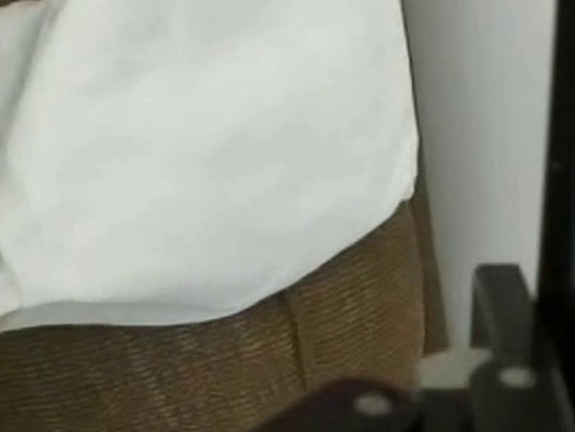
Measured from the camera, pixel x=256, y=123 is 15 in away.
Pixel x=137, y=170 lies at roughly 14 in from the camera.
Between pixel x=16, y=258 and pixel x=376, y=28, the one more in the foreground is pixel x=16, y=258.
